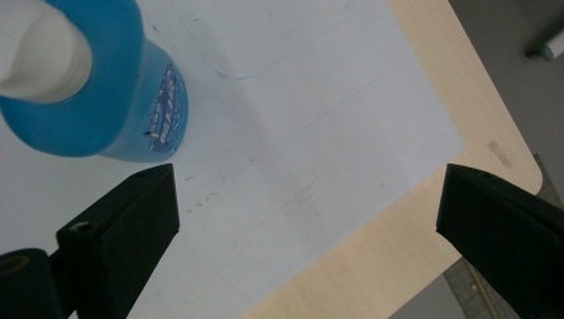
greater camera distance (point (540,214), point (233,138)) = point (233,138)
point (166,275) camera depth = 0.278 metres
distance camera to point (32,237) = 0.257 metres
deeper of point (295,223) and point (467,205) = point (295,223)
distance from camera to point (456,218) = 0.089 metres
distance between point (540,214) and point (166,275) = 0.290 metres
